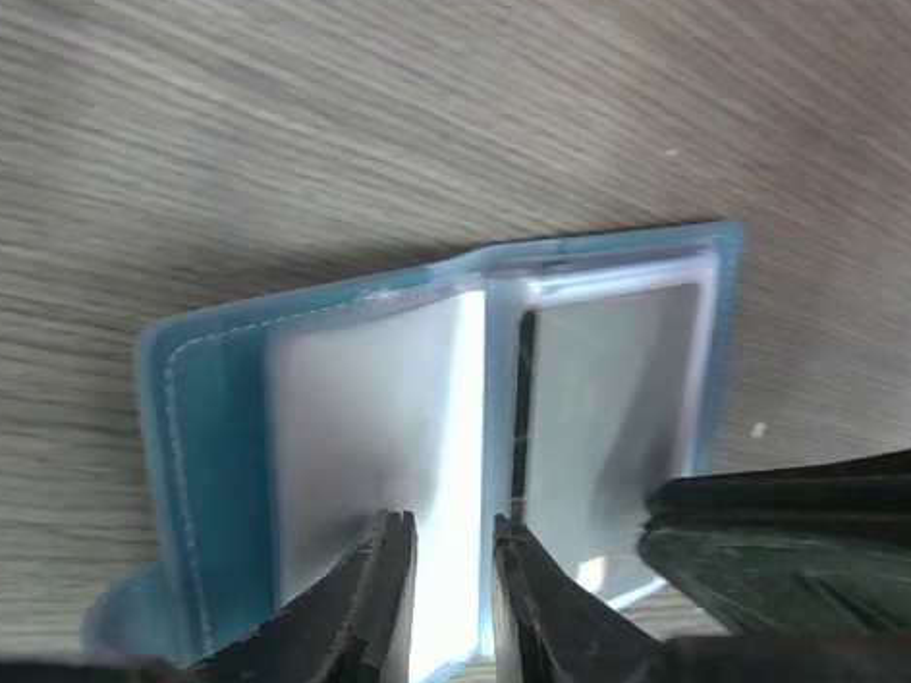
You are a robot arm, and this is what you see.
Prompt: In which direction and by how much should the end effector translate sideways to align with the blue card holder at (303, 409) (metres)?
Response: Left 0.029 metres.

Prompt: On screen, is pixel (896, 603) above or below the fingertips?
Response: Below.

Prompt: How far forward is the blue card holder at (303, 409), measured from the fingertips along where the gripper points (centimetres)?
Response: 1.9 centimetres.

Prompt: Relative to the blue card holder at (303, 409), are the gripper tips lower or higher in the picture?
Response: Lower.

